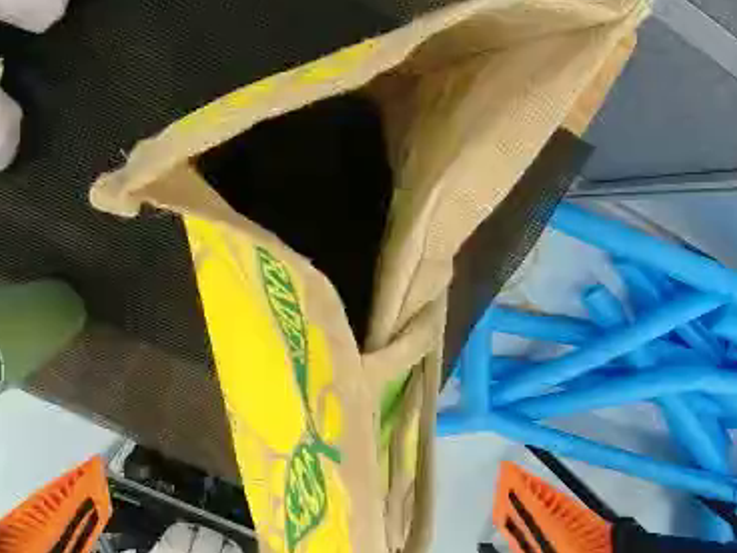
1. Compared with the spot at (x=409, y=331), is the spot at (x=731, y=113) farther from the camera?
yes
2. the spot at (x=153, y=325) vs the spot at (x=423, y=209), which is further away
the spot at (x=153, y=325)
3. how far away is the spot at (x=315, y=423) from the camera in this shot
Give it in inches. No need to be exact.
12 in
